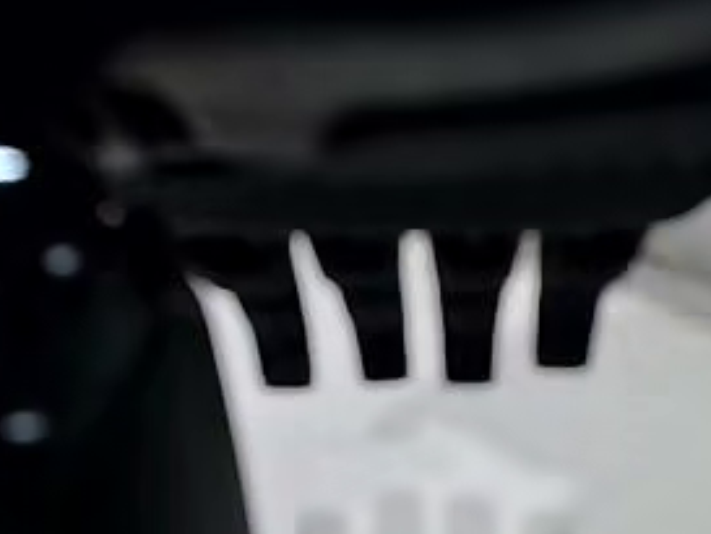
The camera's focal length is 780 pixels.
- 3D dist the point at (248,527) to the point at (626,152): 2 in
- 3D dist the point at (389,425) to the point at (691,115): 8 in
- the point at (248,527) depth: 4 in
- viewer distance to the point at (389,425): 10 in
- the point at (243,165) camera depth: 3 in
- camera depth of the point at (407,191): 3 in
